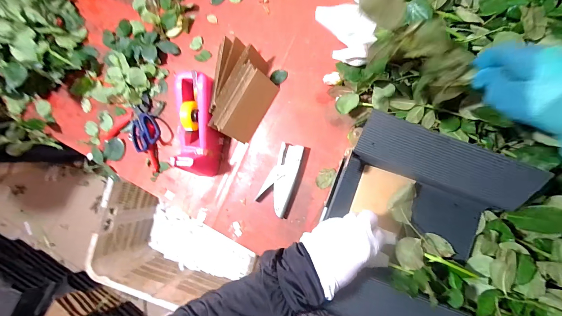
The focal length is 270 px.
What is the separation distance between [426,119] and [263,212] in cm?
36.5

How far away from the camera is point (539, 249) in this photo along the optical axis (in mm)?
404

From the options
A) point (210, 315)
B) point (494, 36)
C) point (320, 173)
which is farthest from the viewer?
point (320, 173)

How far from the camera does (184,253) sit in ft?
4.420

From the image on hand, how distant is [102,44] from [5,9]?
19.6cm

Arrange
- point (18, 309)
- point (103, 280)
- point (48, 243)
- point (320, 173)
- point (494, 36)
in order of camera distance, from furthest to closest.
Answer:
point (48, 243), point (18, 309), point (103, 280), point (320, 173), point (494, 36)

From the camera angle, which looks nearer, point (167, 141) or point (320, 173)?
point (320, 173)

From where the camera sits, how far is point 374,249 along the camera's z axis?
12.83 inches

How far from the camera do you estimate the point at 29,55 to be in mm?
603

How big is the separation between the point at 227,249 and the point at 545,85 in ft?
4.383

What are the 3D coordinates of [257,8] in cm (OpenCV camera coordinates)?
(-5.2, -33.8, 60.6)

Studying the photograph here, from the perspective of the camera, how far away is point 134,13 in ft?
2.122

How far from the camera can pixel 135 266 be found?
1.246 meters

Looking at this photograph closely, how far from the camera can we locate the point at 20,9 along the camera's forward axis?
2.000 ft

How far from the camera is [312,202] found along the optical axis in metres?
0.560

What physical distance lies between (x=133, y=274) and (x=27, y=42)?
1.013 m

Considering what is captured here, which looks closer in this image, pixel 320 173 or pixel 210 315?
pixel 210 315

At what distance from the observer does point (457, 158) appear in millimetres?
344

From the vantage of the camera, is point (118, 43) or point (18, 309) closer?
point (118, 43)

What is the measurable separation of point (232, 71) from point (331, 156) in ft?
0.866

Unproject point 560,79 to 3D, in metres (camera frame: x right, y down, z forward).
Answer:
(0.267, -0.075, 0.257)

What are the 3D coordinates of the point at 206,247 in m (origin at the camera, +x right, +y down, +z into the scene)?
(-0.369, 0.448, 1.339)

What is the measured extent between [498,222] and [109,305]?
1705 millimetres
